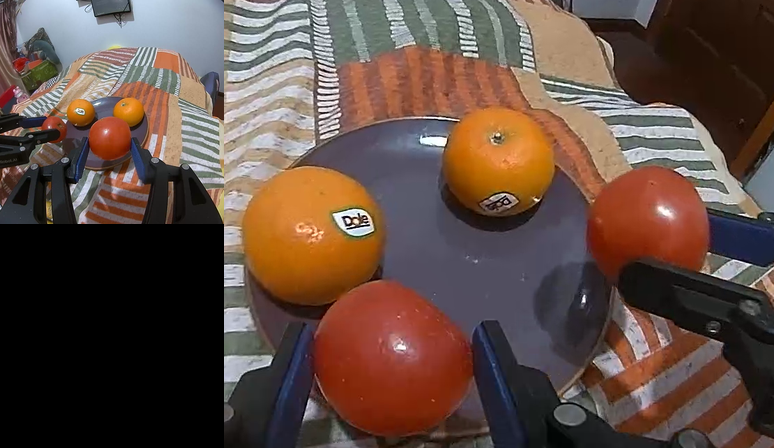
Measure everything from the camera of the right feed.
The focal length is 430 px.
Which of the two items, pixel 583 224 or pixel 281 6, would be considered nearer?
pixel 583 224

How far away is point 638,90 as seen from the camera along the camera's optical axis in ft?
5.602

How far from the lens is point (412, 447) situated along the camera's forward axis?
16.7 cm

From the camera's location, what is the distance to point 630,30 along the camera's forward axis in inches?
80.85

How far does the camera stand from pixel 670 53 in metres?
1.937

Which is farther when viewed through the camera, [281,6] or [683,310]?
[281,6]

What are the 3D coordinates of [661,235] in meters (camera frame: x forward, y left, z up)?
(0.140, -0.056, -0.004)

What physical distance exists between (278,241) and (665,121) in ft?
1.117

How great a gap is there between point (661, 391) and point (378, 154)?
0.213m

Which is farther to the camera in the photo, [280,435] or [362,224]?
[362,224]

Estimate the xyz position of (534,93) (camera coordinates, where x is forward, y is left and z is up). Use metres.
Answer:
(0.385, -0.036, 0.119)

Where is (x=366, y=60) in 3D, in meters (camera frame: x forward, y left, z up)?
(0.318, 0.103, 0.134)

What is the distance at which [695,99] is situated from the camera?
5.995 ft

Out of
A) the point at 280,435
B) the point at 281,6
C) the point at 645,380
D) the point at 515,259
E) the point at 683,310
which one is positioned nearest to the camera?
the point at 280,435

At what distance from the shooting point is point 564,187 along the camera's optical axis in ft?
0.854

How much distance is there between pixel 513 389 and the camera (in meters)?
0.089

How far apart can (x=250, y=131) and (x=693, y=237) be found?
0.263 meters

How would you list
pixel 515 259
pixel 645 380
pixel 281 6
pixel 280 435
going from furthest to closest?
1. pixel 281 6
2. pixel 515 259
3. pixel 645 380
4. pixel 280 435

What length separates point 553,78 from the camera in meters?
0.418

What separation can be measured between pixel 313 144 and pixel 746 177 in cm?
134.0

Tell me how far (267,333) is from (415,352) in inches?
4.09

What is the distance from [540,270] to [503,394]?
148 mm

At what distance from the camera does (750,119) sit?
169.3 cm
